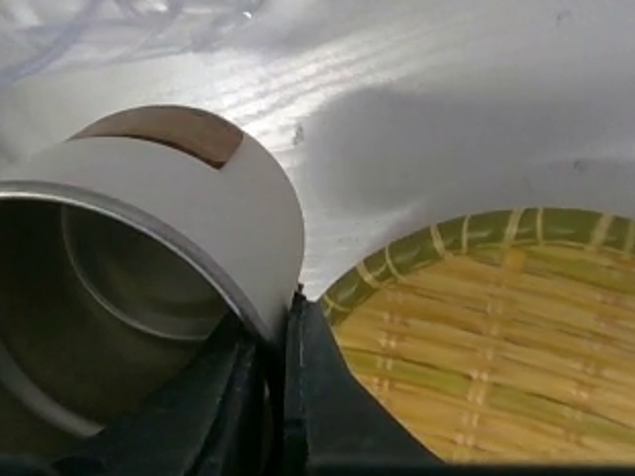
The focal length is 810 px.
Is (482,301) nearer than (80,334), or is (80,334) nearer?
(80,334)

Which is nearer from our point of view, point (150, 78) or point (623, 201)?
point (623, 201)

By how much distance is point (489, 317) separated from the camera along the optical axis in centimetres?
23.0

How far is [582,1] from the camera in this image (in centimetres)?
21.4

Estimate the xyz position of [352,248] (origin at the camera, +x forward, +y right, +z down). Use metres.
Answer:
(0.253, 0.011, 0.003)

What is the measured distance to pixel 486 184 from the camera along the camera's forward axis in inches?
9.18

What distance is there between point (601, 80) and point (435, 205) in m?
0.058

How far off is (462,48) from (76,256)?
122mm

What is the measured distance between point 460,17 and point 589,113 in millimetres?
45

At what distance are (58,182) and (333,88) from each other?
0.141 metres

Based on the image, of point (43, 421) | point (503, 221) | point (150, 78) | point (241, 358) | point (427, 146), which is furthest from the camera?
point (150, 78)

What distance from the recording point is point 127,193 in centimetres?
11.9

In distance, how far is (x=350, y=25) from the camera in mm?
240

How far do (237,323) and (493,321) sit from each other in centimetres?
12.1

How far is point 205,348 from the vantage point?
117mm

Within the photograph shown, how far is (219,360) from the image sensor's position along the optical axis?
110mm

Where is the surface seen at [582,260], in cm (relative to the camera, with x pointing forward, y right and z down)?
(21.3, 7.0, 0.6)

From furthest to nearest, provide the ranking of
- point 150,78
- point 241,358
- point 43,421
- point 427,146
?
point 150,78
point 427,146
point 43,421
point 241,358

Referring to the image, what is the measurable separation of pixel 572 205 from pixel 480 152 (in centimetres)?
3.0

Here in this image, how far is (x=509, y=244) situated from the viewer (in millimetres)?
217

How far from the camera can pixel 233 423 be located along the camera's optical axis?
89 millimetres

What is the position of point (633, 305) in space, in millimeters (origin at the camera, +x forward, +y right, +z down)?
(211, 83, 18)
